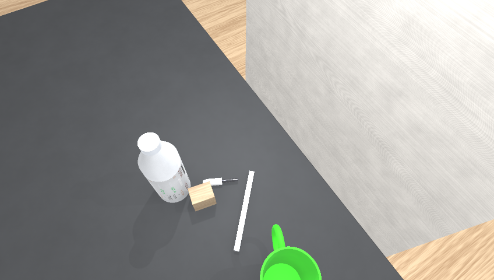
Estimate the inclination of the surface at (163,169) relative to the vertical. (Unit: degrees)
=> 27 deg
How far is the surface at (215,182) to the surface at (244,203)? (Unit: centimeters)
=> 6.8 cm
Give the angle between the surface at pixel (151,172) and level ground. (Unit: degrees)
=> 63 deg
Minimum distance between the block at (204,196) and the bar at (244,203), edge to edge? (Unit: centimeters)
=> 4.8 cm
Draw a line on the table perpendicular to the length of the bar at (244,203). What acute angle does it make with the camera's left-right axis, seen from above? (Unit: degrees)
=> 9 deg
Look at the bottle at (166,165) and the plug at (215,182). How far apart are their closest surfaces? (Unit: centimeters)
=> 2.4 cm
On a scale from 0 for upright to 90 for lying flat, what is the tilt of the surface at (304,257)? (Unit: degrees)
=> 3 deg
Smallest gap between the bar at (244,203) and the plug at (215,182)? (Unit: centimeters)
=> 1.8 cm
